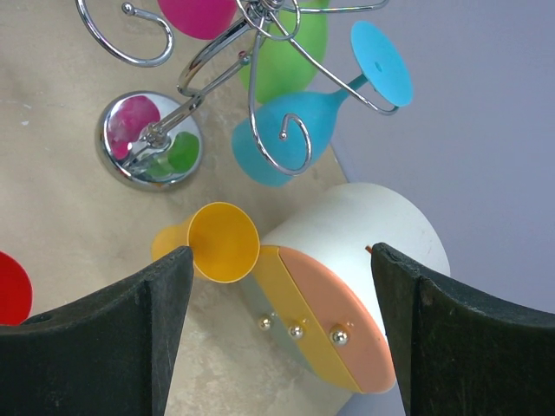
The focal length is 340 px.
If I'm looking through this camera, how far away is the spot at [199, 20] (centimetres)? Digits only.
35.0
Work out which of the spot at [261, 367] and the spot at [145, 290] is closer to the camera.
spot at [145, 290]
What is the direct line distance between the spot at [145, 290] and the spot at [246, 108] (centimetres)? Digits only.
54.3
